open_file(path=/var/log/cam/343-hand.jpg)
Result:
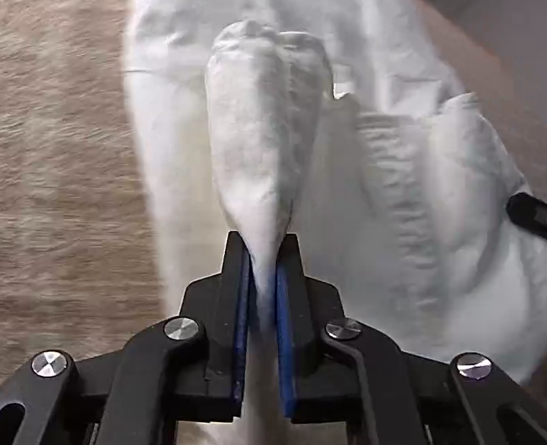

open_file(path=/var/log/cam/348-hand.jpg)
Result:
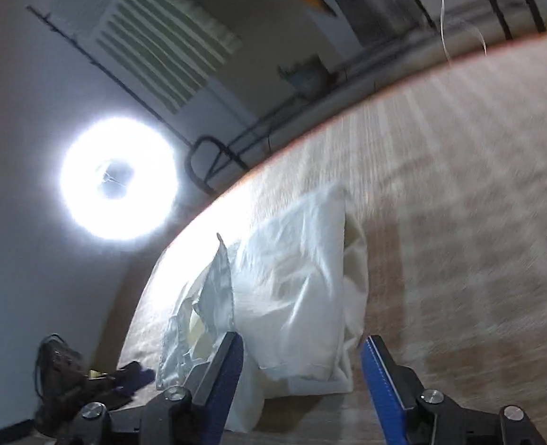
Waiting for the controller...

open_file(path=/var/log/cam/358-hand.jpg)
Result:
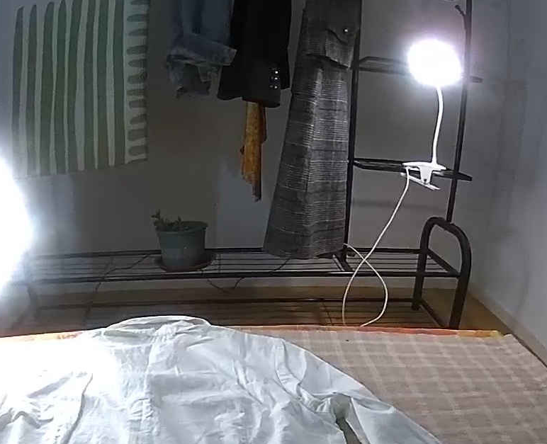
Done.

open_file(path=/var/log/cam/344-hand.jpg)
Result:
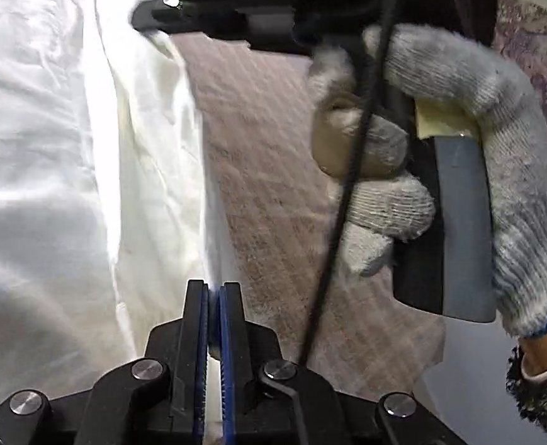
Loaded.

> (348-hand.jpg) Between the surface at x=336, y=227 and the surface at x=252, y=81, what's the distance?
135.3 cm
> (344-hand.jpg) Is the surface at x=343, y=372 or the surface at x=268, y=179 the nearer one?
The surface at x=343, y=372
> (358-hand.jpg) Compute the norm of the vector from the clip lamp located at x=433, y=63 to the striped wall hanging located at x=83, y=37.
88.6 cm
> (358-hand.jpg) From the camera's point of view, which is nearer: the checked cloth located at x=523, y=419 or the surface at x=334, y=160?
The checked cloth located at x=523, y=419
